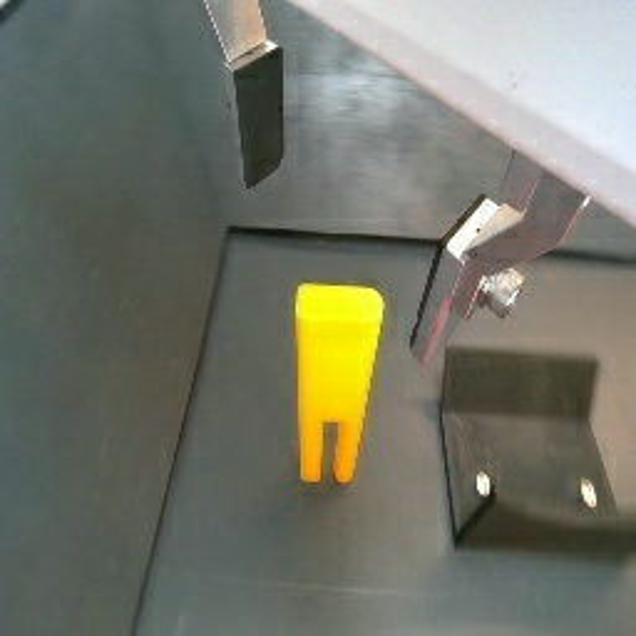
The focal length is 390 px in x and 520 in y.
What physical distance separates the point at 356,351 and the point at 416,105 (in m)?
0.28

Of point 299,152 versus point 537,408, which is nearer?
point 537,408

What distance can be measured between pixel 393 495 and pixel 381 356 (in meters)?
0.09

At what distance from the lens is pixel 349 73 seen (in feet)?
1.27

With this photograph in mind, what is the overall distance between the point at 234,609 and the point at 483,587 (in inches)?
6.51

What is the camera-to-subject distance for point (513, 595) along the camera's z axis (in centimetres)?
25.6

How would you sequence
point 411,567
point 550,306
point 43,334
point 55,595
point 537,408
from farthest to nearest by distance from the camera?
point 550,306 → point 537,408 → point 411,567 → point 43,334 → point 55,595

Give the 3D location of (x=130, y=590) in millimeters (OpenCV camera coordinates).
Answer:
(-114, 128, 244)

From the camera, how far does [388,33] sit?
0.08 metres

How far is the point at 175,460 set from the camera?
29.8 cm

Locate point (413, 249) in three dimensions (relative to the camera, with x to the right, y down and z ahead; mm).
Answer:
(108, -56, 407)

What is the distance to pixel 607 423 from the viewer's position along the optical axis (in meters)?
0.32

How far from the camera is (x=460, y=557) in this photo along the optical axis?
0.877 ft

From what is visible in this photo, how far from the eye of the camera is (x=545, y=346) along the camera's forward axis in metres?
0.35

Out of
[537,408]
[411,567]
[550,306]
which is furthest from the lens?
[550,306]

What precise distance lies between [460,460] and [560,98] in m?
0.26

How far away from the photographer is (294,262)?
397 millimetres

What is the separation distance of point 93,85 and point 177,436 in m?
0.23

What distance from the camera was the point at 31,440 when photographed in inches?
8.80

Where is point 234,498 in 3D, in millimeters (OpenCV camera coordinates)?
(-56, 98, 285)

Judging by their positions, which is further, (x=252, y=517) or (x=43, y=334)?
(x=252, y=517)

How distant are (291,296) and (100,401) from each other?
17.9 cm

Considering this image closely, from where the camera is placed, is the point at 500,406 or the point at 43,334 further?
the point at 500,406
